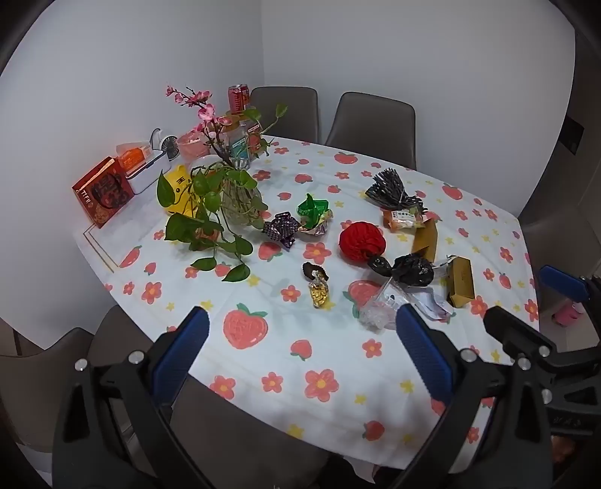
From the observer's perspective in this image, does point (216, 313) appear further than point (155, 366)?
Yes

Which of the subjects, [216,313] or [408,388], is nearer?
[408,388]

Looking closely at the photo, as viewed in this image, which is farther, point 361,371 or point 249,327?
point 249,327

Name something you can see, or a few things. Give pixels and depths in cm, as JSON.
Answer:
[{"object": "red can", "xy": [239, 99], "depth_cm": 56.2}, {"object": "crumpled black bag", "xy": [410, 269], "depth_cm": 36.5}, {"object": "gold foil wrapper", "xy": [319, 292], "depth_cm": 40.1}, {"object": "strawberry-print tablecloth", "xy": [301, 380], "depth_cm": 31.3}, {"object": "yellow toy", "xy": [180, 188], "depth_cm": 49.6}, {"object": "red paper ball", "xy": [361, 241], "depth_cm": 40.5}]

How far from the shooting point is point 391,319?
1.112 feet

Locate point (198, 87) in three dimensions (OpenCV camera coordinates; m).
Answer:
(-0.456, -0.696, 0.775)

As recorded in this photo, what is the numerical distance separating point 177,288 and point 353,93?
3.659 ft

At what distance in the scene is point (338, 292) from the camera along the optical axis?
41.5 centimetres

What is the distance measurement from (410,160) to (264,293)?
0.99m

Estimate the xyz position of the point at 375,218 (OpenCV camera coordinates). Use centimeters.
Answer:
(17.9, -6.2, 53.9)

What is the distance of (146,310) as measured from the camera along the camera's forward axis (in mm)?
380

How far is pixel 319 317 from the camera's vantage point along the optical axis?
0.38 meters

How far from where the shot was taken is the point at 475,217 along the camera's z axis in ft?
1.80

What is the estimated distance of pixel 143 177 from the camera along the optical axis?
2.083ft

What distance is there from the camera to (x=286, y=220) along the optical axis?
49.1cm

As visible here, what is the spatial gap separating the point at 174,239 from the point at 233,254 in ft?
0.43

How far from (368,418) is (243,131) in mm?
735

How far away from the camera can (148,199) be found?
0.62m
